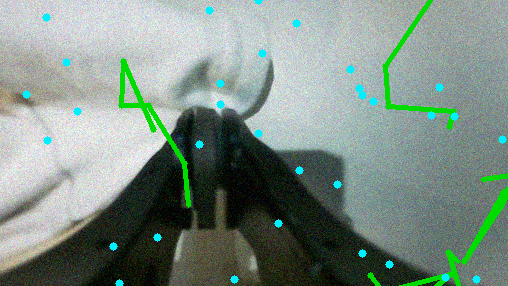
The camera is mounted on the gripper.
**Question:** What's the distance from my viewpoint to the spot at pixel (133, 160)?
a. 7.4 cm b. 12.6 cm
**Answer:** b.

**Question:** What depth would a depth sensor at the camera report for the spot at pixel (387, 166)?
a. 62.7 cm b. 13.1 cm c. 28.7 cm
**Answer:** b.

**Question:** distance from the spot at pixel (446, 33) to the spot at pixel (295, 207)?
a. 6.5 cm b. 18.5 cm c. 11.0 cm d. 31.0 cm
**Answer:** c.

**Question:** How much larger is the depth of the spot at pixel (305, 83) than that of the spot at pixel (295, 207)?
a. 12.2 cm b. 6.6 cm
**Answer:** b.

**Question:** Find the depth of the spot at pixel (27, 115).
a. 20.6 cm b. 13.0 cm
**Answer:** b.

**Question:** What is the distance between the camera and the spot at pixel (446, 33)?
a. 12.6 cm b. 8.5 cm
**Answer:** a.

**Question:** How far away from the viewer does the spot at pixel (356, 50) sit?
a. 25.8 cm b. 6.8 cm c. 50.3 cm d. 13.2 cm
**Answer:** d.

